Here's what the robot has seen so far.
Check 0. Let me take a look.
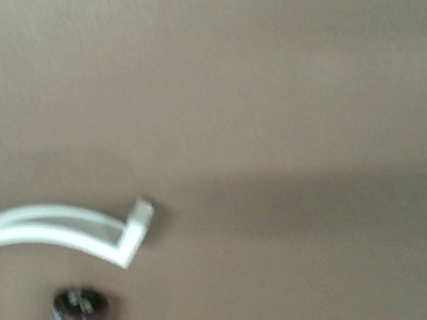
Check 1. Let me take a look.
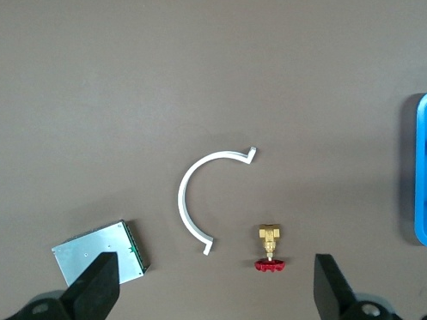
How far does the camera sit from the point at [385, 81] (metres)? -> 0.537 metres
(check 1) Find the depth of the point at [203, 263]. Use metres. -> 0.601 metres
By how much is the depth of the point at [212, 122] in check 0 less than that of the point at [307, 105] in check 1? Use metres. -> 0.279 metres
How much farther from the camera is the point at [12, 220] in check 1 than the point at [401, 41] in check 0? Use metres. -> 0.360 metres
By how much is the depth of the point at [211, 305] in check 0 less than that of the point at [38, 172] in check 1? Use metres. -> 0.305 metres
